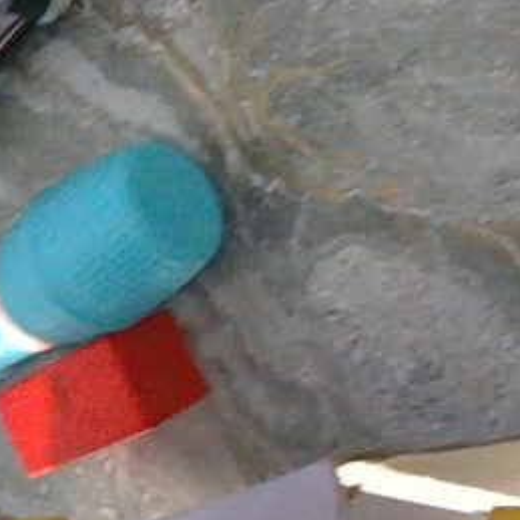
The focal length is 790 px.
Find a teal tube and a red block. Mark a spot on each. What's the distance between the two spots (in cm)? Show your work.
Teal tube: at (27, 298), depth ≈ 21.4 cm
Red block: at (105, 390), depth ≈ 22.4 cm
Difference across the image ≈ 3.3 cm
Depth difference = 22.4 - 21.4 = 1.0 cm
Total distance = √(difference across the image² + depth difference²) = √(3.3² + 1.0²) = 3.4 cm
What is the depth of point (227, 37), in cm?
21.5
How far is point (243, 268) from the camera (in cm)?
22.8
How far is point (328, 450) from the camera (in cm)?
22.6
